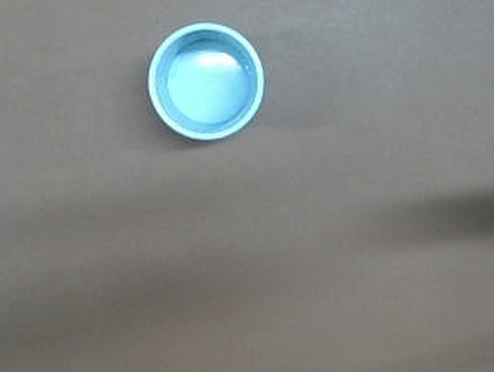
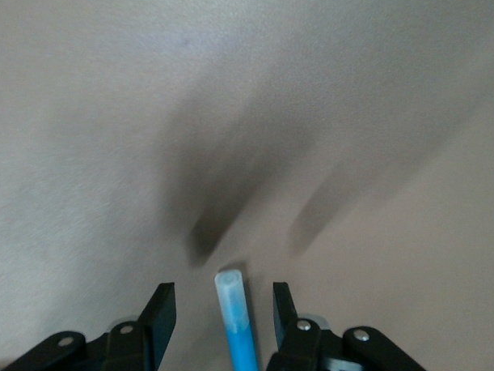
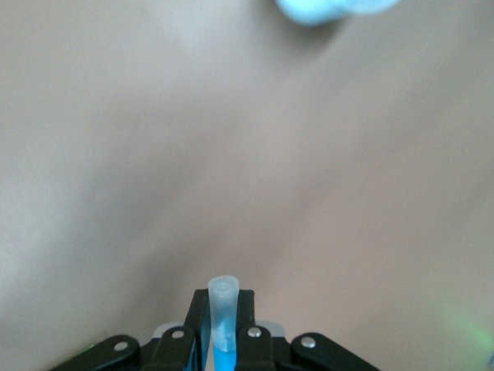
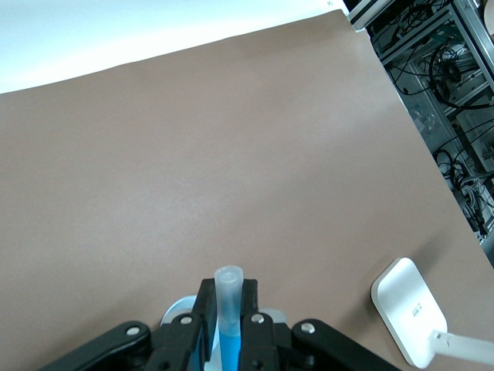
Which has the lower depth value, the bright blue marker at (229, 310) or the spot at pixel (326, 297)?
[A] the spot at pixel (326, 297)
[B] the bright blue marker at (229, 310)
[B]
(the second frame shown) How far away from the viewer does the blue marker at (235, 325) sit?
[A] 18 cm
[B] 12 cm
[A]
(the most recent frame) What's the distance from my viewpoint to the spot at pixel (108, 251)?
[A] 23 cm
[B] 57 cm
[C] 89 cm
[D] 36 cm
[D]
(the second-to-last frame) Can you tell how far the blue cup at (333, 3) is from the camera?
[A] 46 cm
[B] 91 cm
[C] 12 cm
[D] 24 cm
[D]
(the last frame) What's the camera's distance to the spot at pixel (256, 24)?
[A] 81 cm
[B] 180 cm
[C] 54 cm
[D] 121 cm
[C]
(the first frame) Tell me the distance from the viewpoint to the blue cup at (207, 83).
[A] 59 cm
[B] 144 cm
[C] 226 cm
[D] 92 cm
[A]
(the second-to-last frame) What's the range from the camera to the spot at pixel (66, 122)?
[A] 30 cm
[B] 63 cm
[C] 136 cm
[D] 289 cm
[A]
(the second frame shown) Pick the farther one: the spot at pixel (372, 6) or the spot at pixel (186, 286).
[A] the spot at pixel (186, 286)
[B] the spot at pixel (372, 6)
[A]
